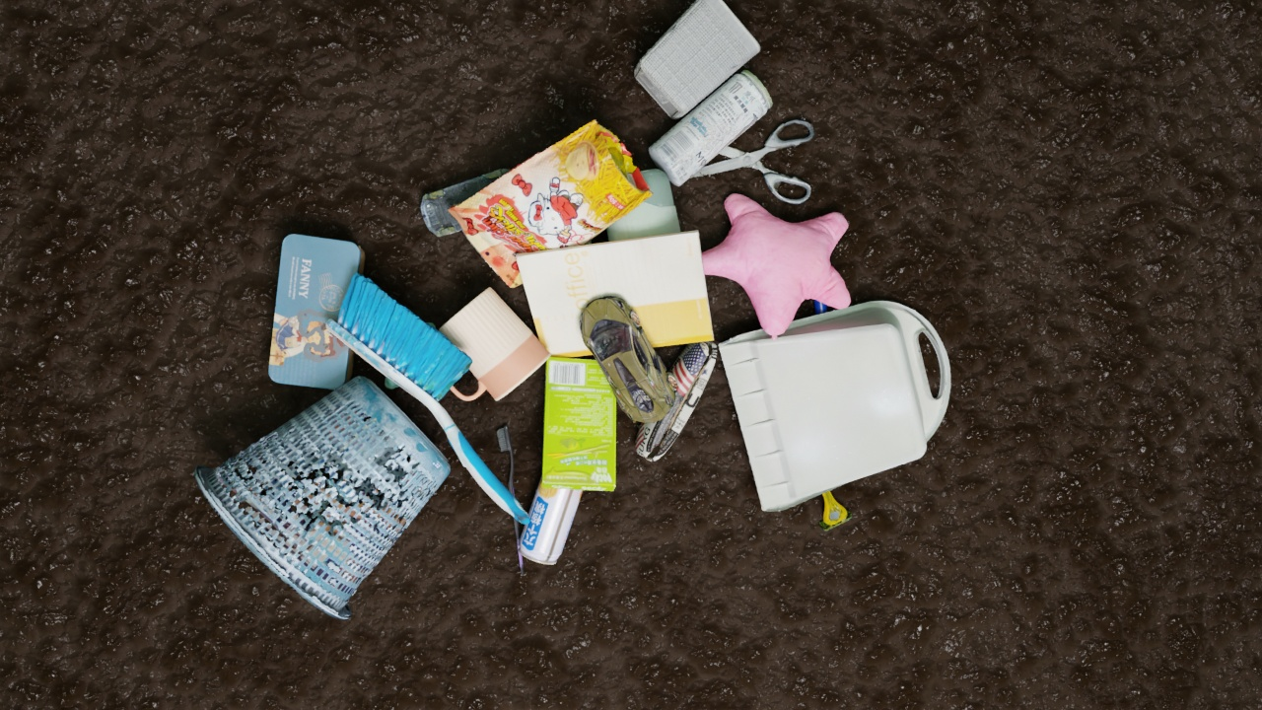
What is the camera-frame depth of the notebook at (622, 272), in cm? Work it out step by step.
Opposite edges: (528, 306), (706, 284)
True span parallel to the image plane ≈ 20.5 cm
Span in pixels = sqrt((706 - 528)^2 + (306 - 284)^2) = 179 px
Focal length ≈ 900 px
Depth = focal length * true span / span in pixels = 900 * 20.5 / 179 = 103.1 cm
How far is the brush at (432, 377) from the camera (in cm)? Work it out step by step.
Opposite edges: (331, 320), (529, 523)
True span parallel to the image plane ≈ 30.4 cm
Span in pixels = sqrt((529 - 331)^2 + (523 - 320)^2) = 284 px
Depth = focal length * true span / span in pixels = 900 * 30.4 / 284 = 96.3 cm
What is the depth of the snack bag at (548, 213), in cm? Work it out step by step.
Opposite edges: (477, 251), (631, 154)
True span parallel to the image plane ≈ 20.2 cm
Span in pixels = sqrt((631 - 477)^2 + (251 - 154)^2) = 182 px
Depth = focal length * true span / span in pixels = 900 * 20.2 / 182 = 99.9 cm
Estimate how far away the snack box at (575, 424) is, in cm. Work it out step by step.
Opposite edges: (582, 359), (578, 489)
True span parallel to the image plane ≈ 15.3 cm
Span in pixels = sqrt((582 - 578)^2 + (489 - 359)^2) = 130 px
Depth = focal length * true span / span in pixels = 900 * 15.3 / 130 = 105.9 cm
